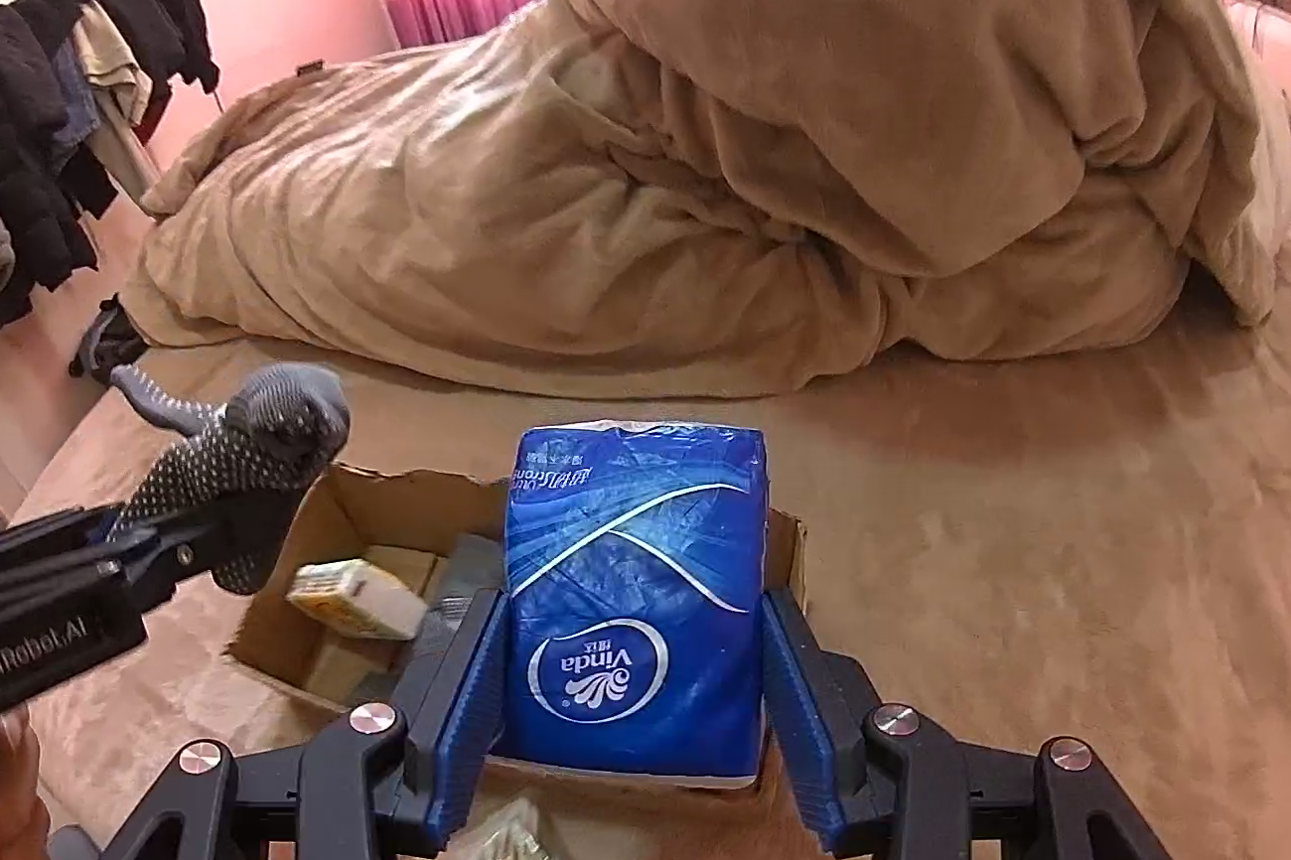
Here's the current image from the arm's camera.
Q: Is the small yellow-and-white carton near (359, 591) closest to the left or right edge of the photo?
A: left
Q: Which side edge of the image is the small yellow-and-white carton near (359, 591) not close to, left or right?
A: right
